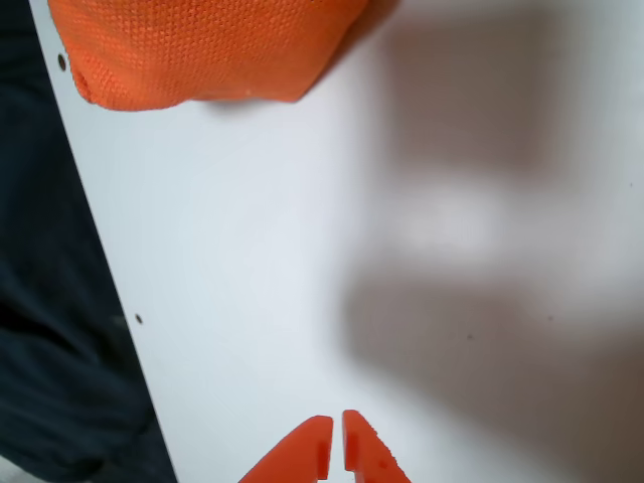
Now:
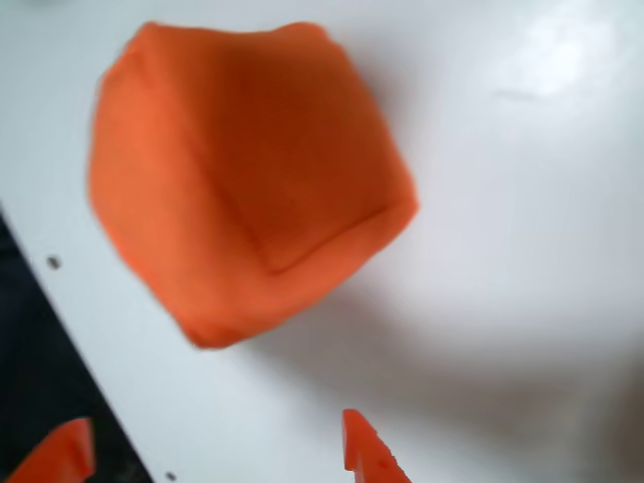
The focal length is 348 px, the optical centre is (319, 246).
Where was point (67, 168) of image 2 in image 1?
out of view
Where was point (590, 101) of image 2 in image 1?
out of view
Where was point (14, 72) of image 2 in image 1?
out of view
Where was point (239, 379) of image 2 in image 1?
[193, 253]
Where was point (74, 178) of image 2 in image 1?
out of view
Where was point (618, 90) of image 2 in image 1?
out of view
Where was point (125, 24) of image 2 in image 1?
out of view
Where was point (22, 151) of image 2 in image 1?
out of view
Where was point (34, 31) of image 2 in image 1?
out of view
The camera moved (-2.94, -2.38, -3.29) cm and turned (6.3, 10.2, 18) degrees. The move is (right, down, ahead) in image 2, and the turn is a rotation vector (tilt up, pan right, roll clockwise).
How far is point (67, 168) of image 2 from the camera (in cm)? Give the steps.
In image 1: out of view, so can't triangulate
Estimated depth ≈ 13.2 cm
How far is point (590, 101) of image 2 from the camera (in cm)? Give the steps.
In image 1: out of view, so can't triangulate
Estimated depth ≈ 7.4 cm
